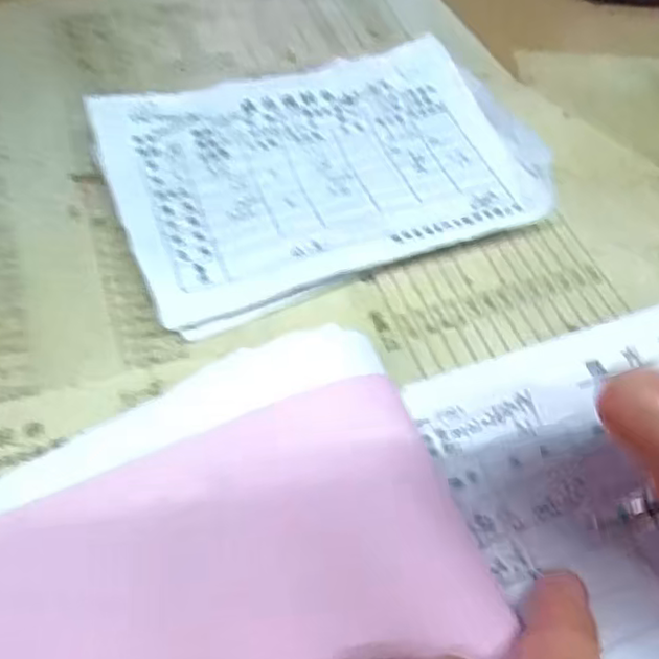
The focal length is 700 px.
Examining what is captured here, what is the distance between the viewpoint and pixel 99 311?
0.230 m

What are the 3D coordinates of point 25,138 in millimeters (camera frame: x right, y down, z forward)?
(-117, -73, 269)

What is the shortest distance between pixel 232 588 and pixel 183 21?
0.255 metres

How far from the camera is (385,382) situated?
20.3cm

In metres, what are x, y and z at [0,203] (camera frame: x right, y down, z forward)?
(-0.118, -0.045, 0.252)

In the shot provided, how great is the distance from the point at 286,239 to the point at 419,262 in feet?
0.161

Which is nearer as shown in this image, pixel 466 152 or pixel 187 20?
pixel 466 152

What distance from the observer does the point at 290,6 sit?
1.082ft

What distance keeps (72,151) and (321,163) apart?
9.5 cm

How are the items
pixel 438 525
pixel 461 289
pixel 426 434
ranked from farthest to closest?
pixel 461 289 → pixel 426 434 → pixel 438 525

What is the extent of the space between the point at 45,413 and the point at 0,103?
14.1cm

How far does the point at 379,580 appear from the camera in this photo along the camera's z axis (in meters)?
0.168

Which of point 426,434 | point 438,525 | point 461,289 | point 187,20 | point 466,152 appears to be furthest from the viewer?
point 187,20

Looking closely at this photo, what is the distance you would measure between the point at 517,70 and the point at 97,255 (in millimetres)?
206

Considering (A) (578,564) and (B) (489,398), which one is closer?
(A) (578,564)

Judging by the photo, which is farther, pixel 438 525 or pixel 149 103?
pixel 149 103

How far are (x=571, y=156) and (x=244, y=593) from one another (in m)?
0.220

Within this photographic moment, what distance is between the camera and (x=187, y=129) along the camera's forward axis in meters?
0.262

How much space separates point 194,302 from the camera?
8.90 inches

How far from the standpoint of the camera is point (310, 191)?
0.840 feet

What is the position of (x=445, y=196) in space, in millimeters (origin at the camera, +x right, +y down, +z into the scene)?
(43, -49, 258)

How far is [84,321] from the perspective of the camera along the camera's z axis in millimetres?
228

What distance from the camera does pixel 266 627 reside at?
6.36 inches
